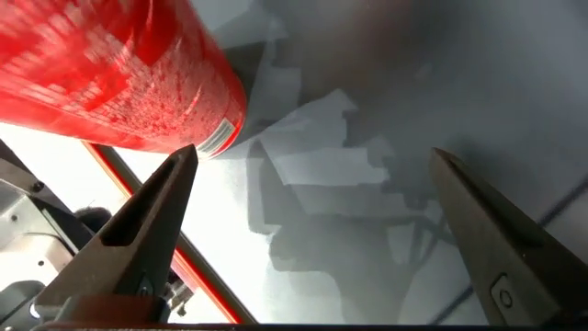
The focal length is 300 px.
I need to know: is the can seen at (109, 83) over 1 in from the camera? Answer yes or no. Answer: yes
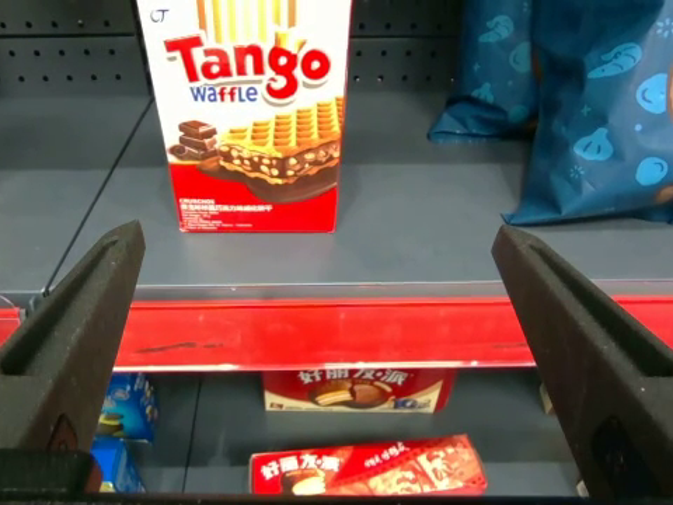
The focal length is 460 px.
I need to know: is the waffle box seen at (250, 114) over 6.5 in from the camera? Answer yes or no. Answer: yes
